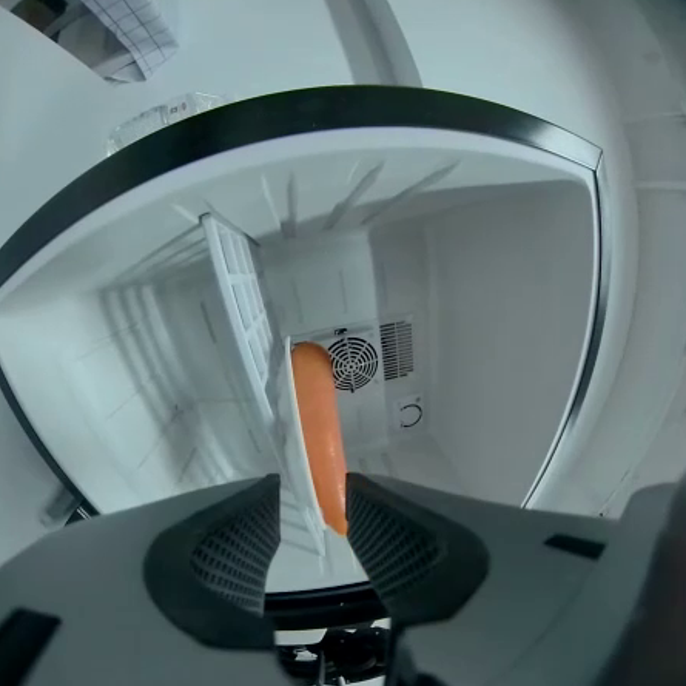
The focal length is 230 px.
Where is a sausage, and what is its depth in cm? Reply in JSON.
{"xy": [310, 359], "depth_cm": 21.4}
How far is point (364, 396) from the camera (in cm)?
35.0
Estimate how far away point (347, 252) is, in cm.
27.4
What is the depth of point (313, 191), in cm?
10.9
